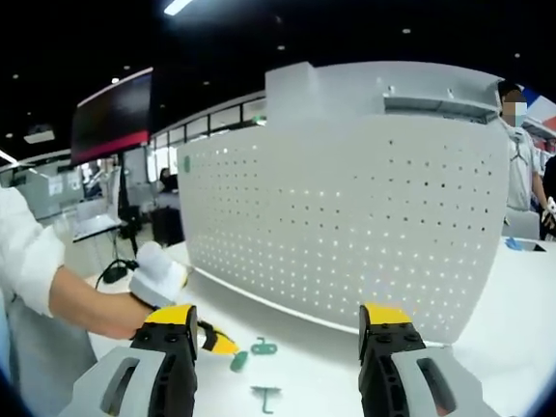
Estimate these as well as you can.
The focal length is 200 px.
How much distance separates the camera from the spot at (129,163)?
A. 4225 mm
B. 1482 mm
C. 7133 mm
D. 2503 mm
A.
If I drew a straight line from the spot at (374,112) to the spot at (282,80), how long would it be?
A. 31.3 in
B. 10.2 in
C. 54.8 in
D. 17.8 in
C.
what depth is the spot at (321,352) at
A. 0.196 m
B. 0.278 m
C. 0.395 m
B.
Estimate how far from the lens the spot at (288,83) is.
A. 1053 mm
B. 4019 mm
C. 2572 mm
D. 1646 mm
C.
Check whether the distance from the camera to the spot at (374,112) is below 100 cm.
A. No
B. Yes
A.
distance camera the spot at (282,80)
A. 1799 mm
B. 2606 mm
B.
